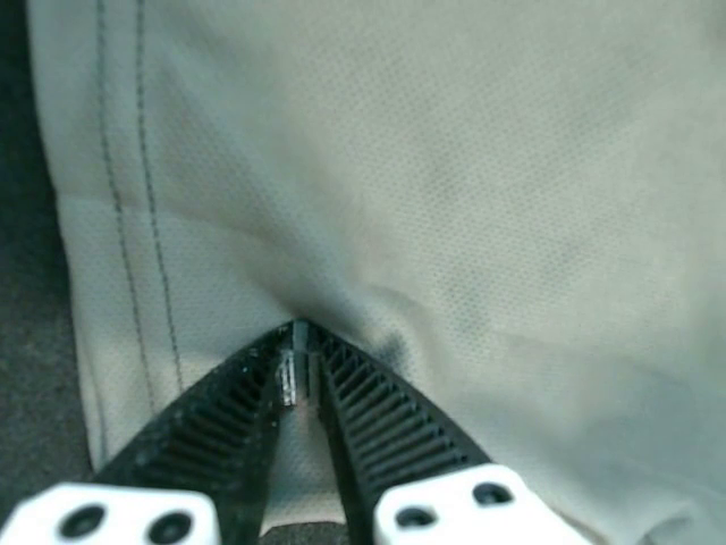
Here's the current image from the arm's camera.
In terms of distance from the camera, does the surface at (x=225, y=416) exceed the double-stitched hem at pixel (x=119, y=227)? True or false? false
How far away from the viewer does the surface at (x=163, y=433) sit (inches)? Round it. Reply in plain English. From the lens, the surface at (x=163, y=433) is about 3 inches away.
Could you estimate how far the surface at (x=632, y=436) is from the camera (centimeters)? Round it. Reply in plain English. The camera is separated from the surface at (x=632, y=436) by 15 centimeters.
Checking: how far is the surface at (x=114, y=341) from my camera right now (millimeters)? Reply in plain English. In camera coordinates, the surface at (x=114, y=341) has a depth of 122 millimeters.
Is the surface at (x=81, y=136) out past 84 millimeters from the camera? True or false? true
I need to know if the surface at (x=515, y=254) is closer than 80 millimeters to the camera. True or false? false
